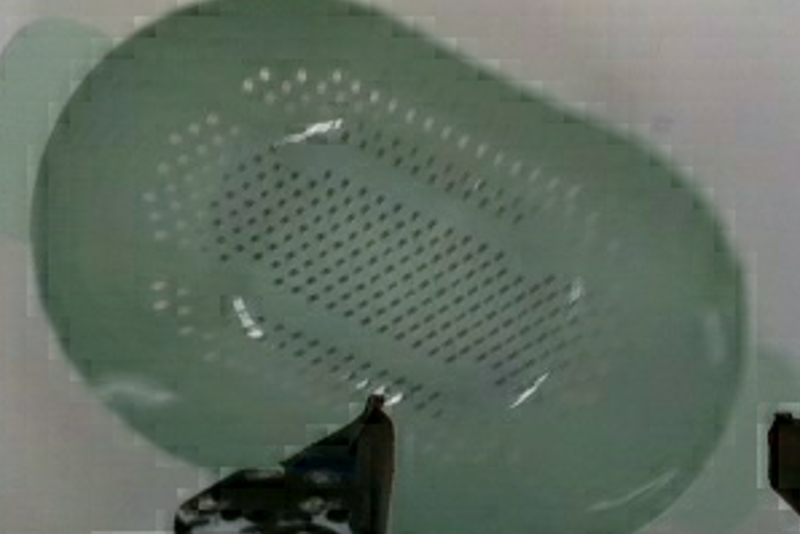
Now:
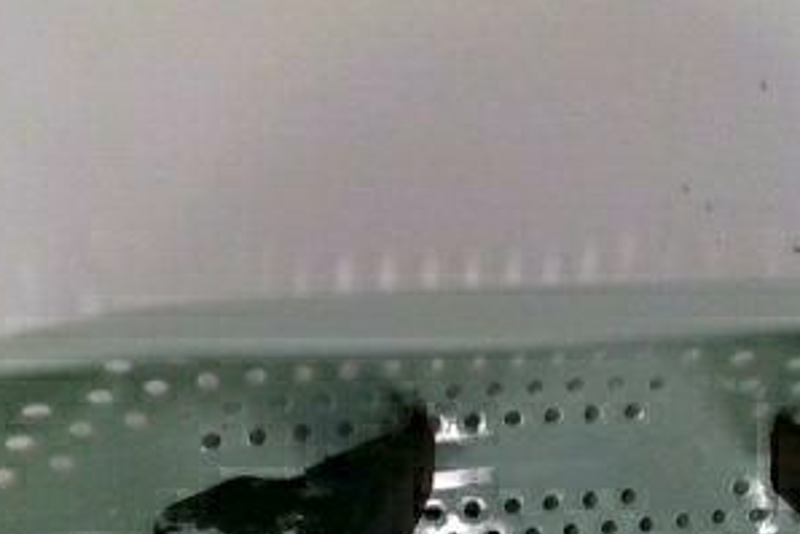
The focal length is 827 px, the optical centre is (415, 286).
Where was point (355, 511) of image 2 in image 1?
on the gripper
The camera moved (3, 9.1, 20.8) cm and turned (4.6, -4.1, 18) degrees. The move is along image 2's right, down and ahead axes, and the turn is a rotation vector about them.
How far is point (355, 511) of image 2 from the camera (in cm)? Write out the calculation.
Same point in image 1: it moves with the camera, so can't triangulate
Estimated depth ≈ 11.5 cm
